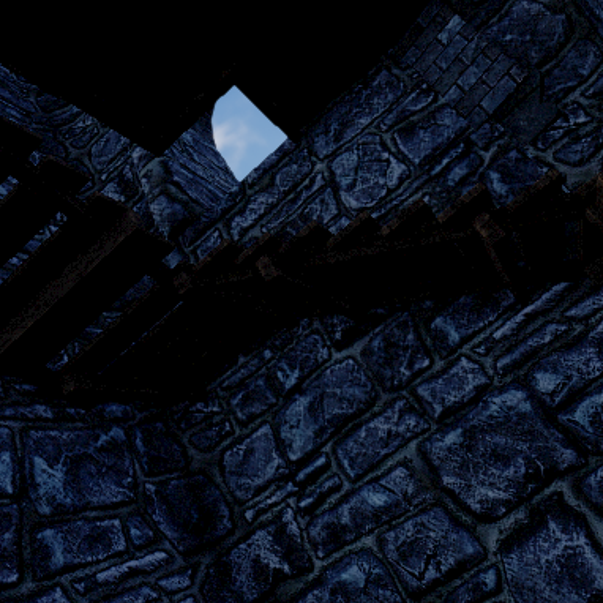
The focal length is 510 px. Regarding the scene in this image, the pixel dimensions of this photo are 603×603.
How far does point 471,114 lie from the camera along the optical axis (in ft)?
16.0

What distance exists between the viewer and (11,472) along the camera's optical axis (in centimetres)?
414

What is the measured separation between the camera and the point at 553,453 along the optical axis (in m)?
4.01

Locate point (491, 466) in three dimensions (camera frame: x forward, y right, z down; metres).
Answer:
(4.22, 1.59, 1.36)

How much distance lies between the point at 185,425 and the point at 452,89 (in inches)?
181

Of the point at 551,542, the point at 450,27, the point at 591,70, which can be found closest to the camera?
the point at 551,542

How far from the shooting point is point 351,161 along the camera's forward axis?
5469 mm

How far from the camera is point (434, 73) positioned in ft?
16.9

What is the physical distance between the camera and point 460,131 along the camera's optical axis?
16.1ft

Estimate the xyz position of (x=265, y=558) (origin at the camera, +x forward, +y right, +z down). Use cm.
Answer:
(503, -32, 244)

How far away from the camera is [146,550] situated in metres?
4.67

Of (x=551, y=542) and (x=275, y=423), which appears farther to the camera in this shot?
(x=275, y=423)

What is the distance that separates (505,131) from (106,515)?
5.04 metres

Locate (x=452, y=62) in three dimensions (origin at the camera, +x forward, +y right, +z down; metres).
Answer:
(5.03, 1.58, -2.50)

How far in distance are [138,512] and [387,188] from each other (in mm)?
3940

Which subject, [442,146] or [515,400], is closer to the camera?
[515,400]

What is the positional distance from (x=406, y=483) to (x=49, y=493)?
9.71 feet

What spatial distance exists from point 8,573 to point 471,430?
3591mm

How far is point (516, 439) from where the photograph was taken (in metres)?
4.16

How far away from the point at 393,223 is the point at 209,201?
4180 mm

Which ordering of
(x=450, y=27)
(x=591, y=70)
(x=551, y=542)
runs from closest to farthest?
(x=551, y=542) < (x=591, y=70) < (x=450, y=27)

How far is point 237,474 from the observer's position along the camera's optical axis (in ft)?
17.6
